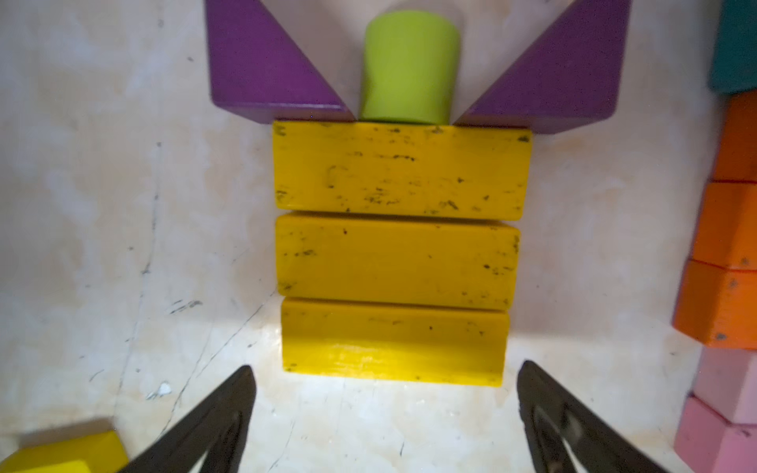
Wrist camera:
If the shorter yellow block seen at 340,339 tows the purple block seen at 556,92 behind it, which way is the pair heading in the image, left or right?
Left.

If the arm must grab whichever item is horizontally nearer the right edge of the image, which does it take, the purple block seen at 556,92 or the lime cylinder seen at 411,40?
The purple block.

